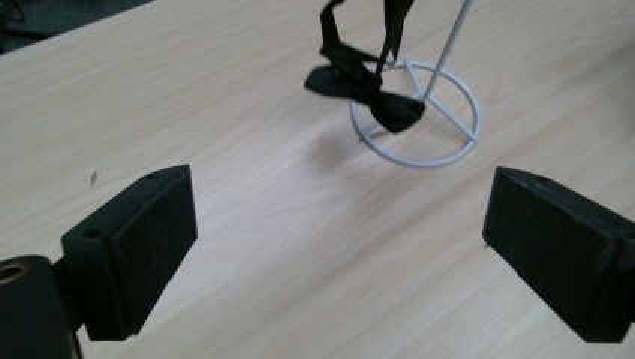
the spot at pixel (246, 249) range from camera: 283 mm.
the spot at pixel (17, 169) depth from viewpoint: 314 mm.
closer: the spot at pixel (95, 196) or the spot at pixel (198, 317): The spot at pixel (198, 317).
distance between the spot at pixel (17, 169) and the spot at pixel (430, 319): 406 mm.
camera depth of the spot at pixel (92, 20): 1302 mm.
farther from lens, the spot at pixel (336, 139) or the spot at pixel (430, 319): The spot at pixel (336, 139).
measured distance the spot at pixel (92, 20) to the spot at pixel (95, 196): 1389 mm.
